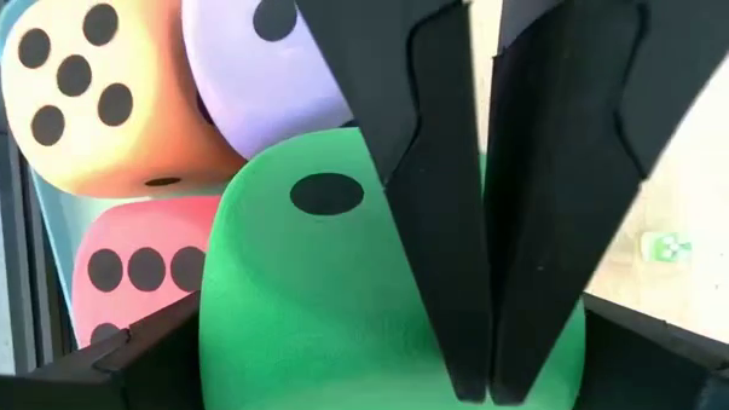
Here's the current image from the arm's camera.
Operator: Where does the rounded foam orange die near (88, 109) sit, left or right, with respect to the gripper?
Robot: left
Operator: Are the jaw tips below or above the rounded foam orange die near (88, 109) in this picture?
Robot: below
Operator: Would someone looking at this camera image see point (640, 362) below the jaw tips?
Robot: yes
